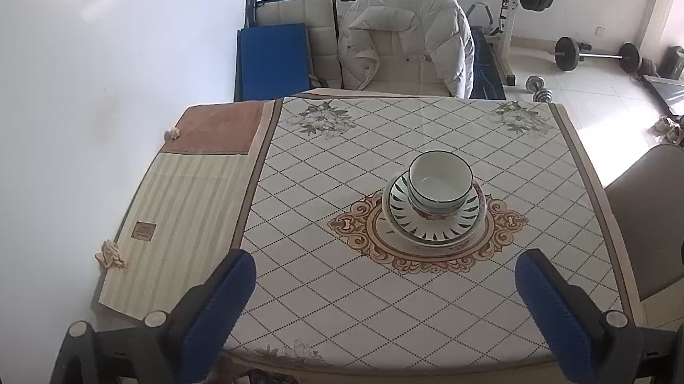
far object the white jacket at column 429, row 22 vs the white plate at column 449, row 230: the white jacket
